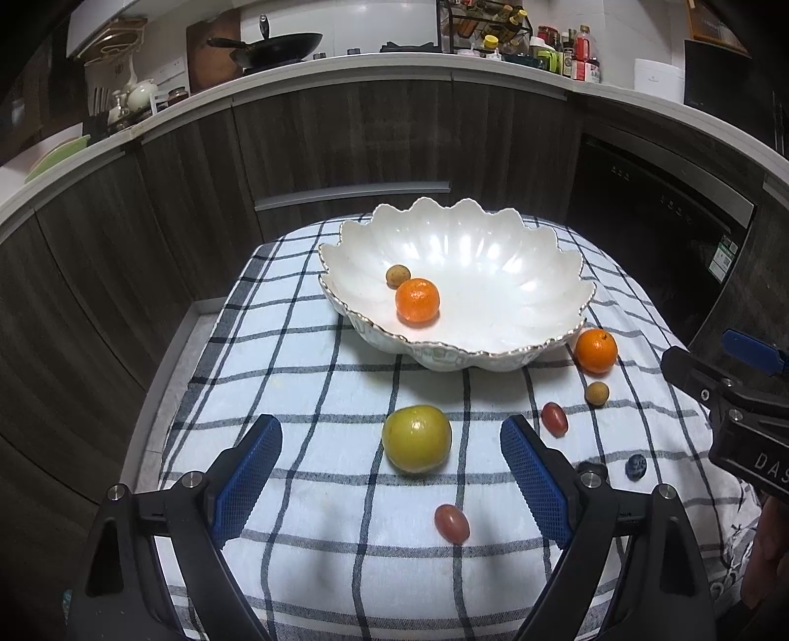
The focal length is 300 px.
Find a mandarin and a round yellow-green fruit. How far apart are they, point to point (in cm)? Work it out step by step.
Mandarin: at (417, 301), depth ≈ 28.3 cm
Round yellow-green fruit: at (417, 432), depth ≈ 18.0 cm
Offset in the image plane ≈ 9.2 cm
Depth offset = 28.3 - 18.0 = 10.3 cm
Total distance = sqrt(offset in the image plane^2 + depth offset^2) = sqrt(9.2^2 + 10.3^2) = 13.8 cm
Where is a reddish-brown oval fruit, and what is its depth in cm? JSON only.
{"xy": [450, 521], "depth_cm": 16.1}
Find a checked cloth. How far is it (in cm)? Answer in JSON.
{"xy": [340, 552], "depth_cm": 16.0}
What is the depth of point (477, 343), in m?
0.281
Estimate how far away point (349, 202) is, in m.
0.816
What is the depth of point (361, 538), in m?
0.167
